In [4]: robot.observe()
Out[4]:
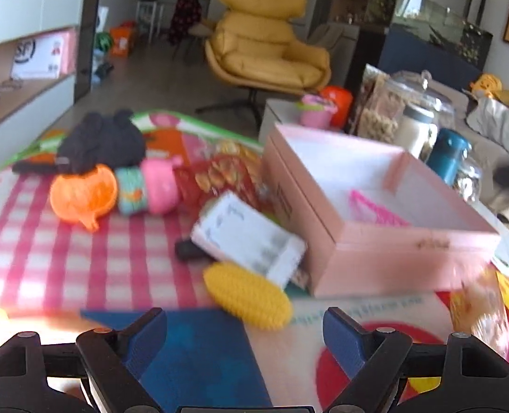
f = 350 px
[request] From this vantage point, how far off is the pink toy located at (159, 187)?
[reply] 28.8 cm
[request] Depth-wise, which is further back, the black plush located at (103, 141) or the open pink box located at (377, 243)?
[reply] the black plush
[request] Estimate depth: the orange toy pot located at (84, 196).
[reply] 26.3 cm
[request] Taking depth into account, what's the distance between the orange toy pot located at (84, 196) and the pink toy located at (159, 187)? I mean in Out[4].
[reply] 6.4 cm
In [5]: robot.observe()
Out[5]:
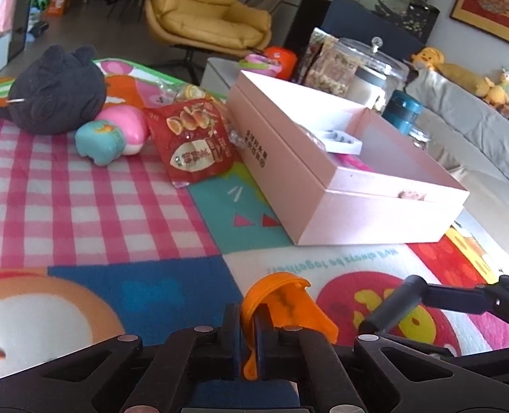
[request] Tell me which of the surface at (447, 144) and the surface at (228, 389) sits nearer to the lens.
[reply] the surface at (228, 389)
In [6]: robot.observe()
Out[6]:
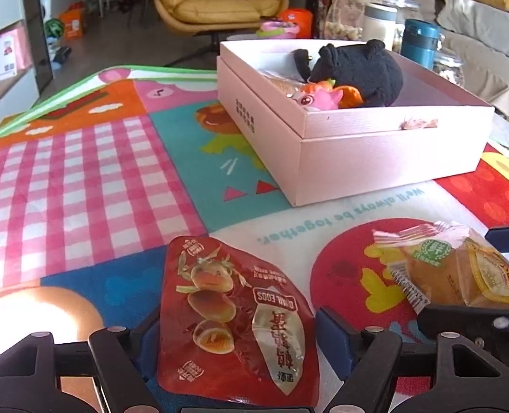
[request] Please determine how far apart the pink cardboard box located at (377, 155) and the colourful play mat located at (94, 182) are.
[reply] 21.0 cm
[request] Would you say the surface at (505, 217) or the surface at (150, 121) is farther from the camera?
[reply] the surface at (150, 121)
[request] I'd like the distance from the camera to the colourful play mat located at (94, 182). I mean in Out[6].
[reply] 25.0 cm
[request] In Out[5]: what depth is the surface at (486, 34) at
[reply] 192.2 cm
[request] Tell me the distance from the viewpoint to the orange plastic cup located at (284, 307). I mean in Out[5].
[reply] 14.3 cm
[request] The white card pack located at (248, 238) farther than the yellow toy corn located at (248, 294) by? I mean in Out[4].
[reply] 4.3 cm
